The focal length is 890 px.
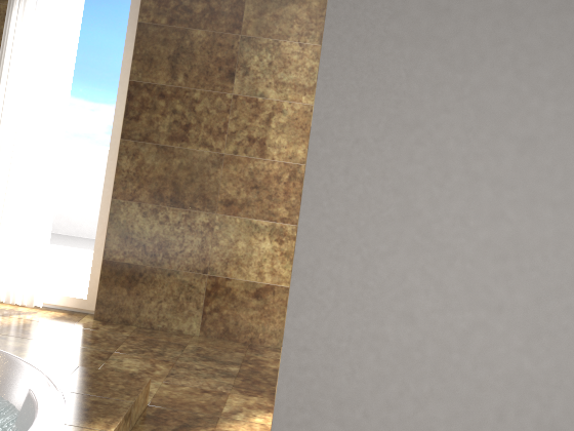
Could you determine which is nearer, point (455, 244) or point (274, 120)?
point (455, 244)

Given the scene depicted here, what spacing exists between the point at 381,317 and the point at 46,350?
366 cm

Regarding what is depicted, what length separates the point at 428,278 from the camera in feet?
4.88

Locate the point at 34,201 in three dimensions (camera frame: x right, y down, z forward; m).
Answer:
(-1.51, -0.09, 5.42)

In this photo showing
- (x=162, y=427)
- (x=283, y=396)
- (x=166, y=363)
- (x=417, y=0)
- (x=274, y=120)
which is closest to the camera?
(x=417, y=0)

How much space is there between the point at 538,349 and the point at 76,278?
5430 millimetres

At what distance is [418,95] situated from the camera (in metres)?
1.45

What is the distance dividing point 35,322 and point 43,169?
0.87m

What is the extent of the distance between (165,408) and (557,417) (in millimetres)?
2991

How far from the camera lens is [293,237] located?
5366 mm

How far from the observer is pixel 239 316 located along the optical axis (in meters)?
5.45

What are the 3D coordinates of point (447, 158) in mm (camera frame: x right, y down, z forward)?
(262, -93, 1461)

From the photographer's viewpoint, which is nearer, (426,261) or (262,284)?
(426,261)

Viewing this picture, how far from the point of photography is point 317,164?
4.85ft

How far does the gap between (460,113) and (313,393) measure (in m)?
0.51

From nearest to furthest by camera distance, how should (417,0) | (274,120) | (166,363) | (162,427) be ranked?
(417,0) → (162,427) → (166,363) → (274,120)

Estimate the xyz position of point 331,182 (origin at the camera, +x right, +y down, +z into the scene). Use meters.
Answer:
(0.07, -0.06, 1.48)

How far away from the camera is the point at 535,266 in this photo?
4.83 feet

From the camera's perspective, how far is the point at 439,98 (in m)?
1.45

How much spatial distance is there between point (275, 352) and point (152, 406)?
1.22 metres

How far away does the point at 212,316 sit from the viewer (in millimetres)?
5457

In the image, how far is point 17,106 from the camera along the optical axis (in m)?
5.36

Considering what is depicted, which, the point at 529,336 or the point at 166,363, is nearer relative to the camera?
the point at 529,336
